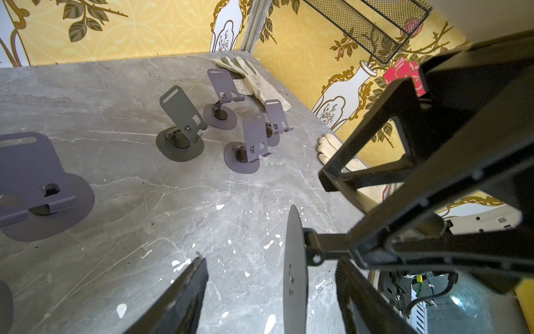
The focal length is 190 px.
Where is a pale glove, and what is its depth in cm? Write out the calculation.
Pixel: (258, 84)
Endpoints: (225, 56), (287, 110)
Span in the image = √((287 - 225)² + (110 - 56)²) = 82 px
Real span ≈ 26.4 cm
Distance = focal length · real span / span in the image = 190 · 26.4 / 82 = 61.2 cm
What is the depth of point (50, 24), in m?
0.336
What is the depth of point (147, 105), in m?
0.391
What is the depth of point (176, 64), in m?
0.506
